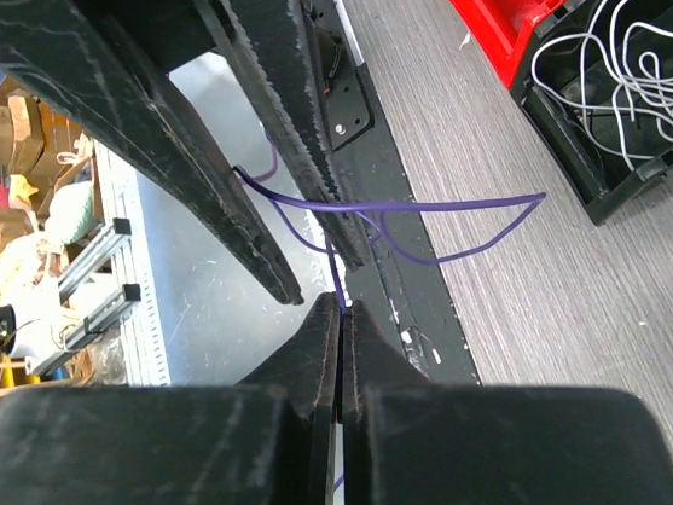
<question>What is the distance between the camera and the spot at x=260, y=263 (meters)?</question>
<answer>0.114 m</answer>
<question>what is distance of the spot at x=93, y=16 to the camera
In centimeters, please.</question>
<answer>8.0 cm</answer>
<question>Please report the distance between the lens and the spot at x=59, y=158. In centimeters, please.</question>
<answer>255.0 cm</answer>
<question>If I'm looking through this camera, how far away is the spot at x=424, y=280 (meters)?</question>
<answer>0.422 m</answer>
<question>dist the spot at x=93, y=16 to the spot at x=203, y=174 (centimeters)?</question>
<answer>3.3 cm</answer>
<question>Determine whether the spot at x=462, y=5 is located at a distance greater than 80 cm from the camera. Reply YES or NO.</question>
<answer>NO</answer>
